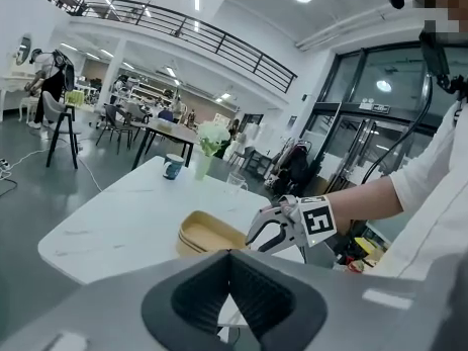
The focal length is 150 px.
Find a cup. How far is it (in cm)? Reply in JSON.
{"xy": [173, 165], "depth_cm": 57.2}
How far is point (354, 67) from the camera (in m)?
2.237
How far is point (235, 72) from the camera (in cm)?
324.1
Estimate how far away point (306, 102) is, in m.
2.938
